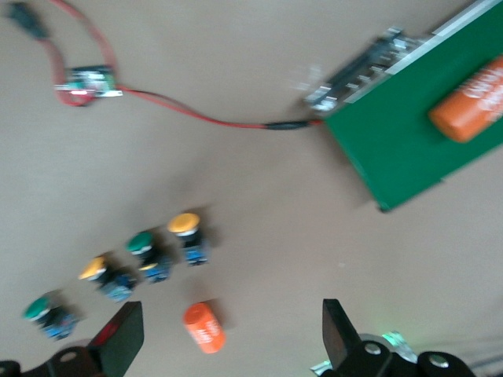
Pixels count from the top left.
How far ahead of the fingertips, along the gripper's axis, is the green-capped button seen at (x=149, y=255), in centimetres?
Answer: Roughly 29.3 centimetres ahead of the tips.
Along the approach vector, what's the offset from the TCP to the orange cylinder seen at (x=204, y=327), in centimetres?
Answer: It's 33.1 centimetres.
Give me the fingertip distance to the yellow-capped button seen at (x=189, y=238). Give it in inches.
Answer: roughly 11.3 inches
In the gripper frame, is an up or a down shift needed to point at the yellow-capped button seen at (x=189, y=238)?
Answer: You'd move down.
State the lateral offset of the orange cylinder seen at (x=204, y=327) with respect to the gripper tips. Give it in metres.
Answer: Estimate: 0.073 metres left.
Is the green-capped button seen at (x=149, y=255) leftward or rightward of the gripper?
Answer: Left, no doubt.
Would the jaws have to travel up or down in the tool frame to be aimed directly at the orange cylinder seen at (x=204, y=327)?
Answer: The gripper should go down.
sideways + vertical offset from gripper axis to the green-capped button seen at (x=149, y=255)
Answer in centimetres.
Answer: Shift 14.9 centimetres left and 6.1 centimetres down.
